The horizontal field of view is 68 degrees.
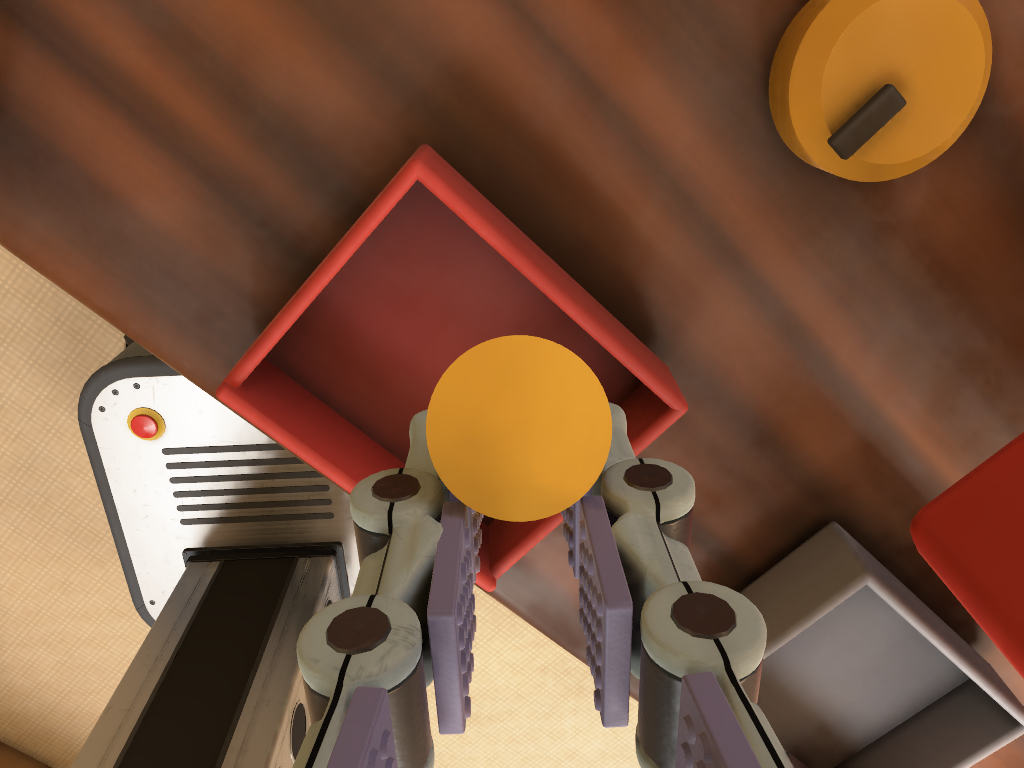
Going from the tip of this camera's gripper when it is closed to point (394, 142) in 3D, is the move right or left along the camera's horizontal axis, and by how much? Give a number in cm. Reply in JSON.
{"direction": "left", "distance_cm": 4.1}

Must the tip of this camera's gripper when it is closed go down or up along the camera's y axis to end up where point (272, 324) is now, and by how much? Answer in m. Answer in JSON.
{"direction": "up", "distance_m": 0.040}

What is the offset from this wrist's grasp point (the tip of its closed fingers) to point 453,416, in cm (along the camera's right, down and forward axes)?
(-1.1, -1.6, -2.4)

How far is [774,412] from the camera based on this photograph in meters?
0.299

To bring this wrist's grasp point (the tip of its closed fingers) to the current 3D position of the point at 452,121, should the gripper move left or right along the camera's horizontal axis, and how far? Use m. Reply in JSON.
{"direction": "left", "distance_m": 0.021}

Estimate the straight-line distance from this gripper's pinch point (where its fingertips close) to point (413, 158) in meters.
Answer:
0.122

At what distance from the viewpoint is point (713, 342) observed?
0.937 feet

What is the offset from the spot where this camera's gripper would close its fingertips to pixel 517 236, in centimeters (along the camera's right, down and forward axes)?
(0.0, -6.9, 10.7)

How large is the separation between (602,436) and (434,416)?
0.084 feet

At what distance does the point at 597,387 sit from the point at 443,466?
0.026 meters

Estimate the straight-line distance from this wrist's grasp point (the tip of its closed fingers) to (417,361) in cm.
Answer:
14.6

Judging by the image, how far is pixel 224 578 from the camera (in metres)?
1.008

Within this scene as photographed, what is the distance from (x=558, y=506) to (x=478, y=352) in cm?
2.6

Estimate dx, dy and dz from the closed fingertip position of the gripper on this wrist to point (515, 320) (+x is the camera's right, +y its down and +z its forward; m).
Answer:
(0.000, -0.044, 0.132)

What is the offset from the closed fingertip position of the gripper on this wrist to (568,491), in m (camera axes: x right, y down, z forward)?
(0.007, -0.005, -0.025)

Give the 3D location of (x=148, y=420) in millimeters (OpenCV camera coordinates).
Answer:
(-460, 46, 962)

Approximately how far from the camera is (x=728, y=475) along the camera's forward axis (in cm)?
31.0

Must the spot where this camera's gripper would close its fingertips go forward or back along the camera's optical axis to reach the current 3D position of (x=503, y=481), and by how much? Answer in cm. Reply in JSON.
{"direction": "back", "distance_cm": 2.5}

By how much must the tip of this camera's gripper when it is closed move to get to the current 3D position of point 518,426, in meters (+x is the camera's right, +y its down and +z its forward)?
(-0.001, -0.015, -0.024)

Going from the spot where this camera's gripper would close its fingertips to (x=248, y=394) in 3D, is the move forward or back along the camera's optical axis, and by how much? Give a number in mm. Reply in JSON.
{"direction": "forward", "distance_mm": 110}
